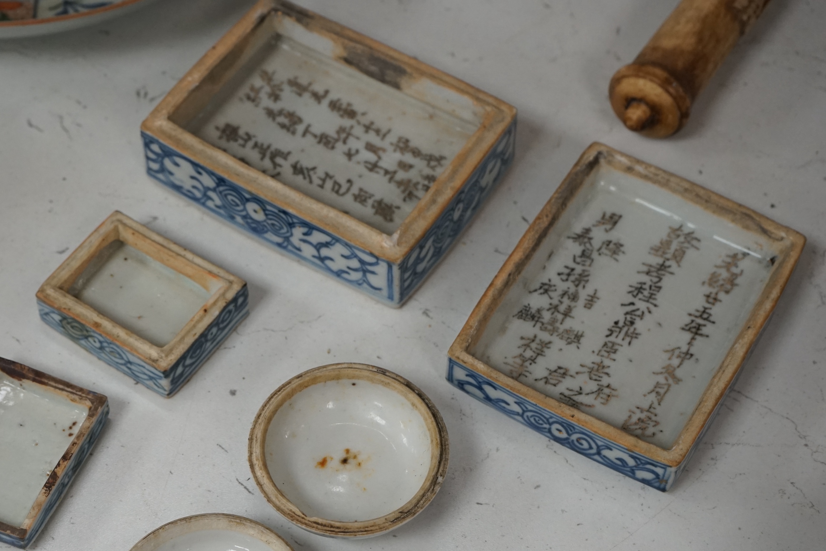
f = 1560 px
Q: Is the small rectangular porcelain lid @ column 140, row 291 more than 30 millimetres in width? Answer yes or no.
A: Yes
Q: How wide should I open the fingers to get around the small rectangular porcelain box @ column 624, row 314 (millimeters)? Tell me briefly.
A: Looks like 97 millimetres.
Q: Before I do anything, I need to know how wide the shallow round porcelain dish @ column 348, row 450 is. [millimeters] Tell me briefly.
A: About 70 millimetres across.
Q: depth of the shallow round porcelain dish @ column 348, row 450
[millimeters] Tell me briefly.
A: It's about 552 millimetres away.
